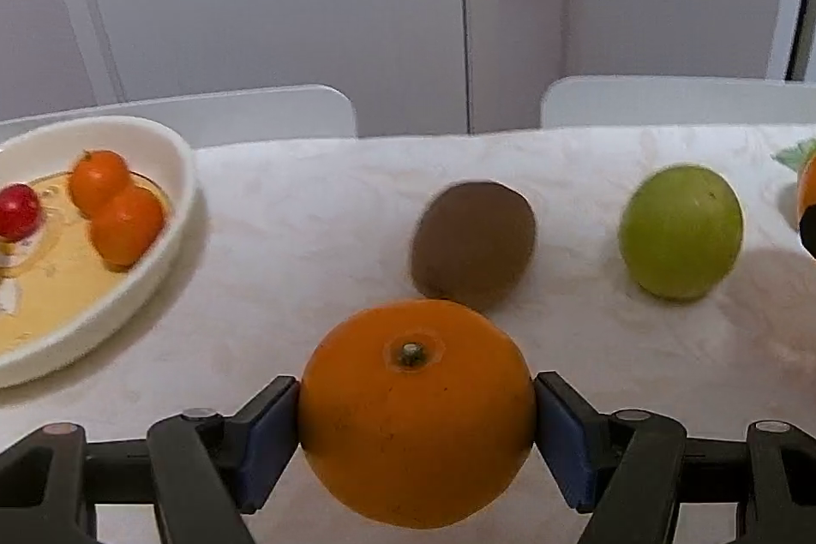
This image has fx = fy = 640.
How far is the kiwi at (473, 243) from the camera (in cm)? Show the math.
True size ≈ 4.8 cm
Endpoints: (417, 224), (530, 262)
Apparent size = √((530 - 417)² + (262 - 224)²) = 119 px
Distance from the camera = focal length × true size / apparent size = 640 × 4.8 / 119 = 25.8 cm
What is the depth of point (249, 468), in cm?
10.5
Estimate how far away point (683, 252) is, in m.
0.234
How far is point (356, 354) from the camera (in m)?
0.130
